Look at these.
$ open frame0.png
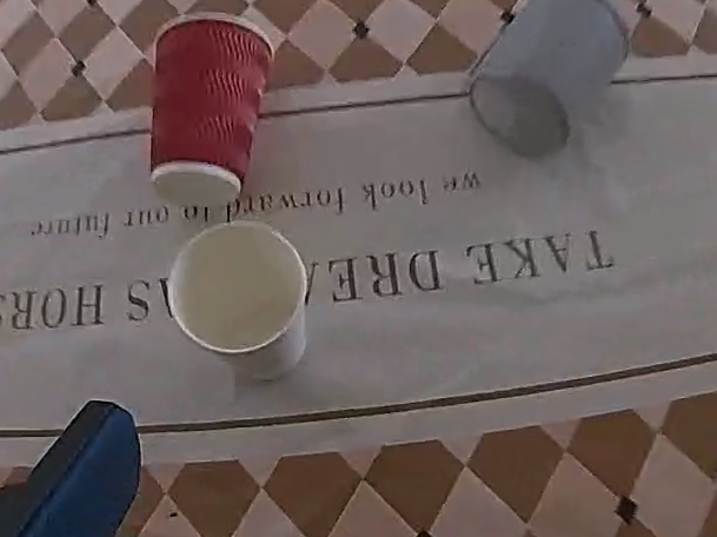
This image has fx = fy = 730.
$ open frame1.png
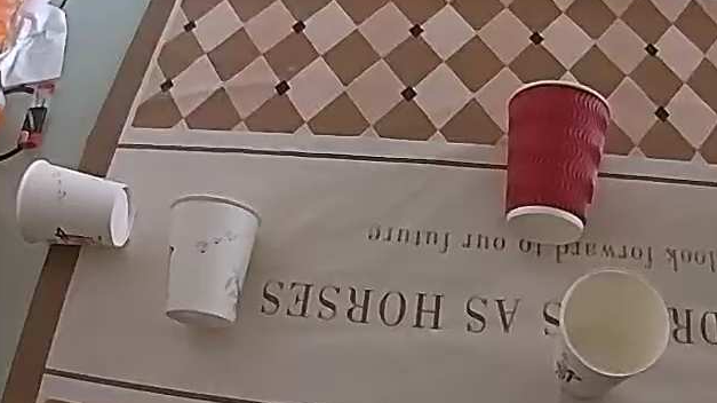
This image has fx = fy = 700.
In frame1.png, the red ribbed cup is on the right.
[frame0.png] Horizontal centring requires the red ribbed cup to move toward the right.
